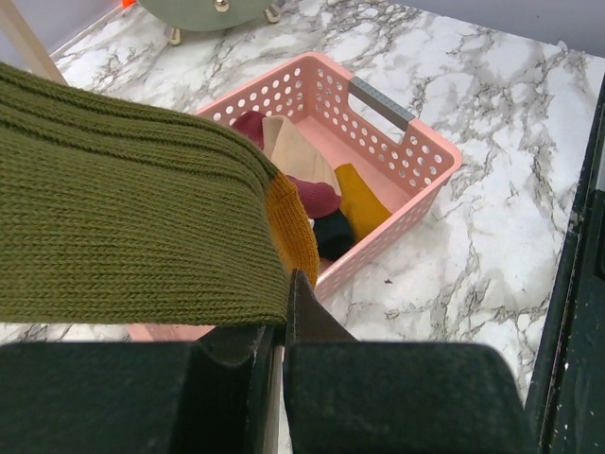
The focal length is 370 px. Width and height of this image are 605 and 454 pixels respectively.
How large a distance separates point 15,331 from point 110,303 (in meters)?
0.340

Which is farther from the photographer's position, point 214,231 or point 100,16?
point 100,16

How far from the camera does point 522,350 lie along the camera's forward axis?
318 mm

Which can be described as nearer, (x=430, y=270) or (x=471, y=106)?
(x=430, y=270)

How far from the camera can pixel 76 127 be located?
93 millimetres

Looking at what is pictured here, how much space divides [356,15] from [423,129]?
0.346 metres

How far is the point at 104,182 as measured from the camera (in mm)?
89

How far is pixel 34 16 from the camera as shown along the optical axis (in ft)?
1.682

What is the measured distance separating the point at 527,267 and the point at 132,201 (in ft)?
1.222

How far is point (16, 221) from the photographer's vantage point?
0.253 ft

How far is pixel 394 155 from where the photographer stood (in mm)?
382

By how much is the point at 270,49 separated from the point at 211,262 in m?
0.519

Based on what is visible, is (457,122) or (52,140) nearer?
(52,140)

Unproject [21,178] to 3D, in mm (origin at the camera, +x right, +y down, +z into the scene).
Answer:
(-61, -11, 78)

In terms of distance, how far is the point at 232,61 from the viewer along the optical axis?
52.7cm

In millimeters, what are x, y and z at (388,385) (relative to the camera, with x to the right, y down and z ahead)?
(7, 13, 31)

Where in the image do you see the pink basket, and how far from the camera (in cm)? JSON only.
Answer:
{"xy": [416, 170], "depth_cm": 37.0}

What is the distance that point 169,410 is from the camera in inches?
1.37
